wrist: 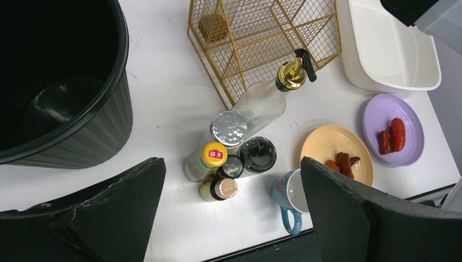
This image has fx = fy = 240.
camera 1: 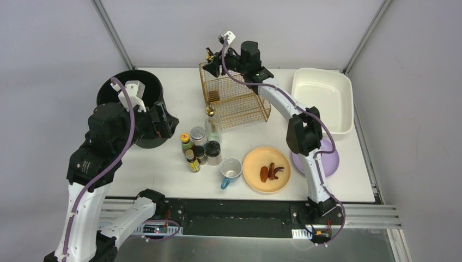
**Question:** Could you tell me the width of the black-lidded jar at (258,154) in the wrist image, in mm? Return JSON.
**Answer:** {"value_mm": 64}

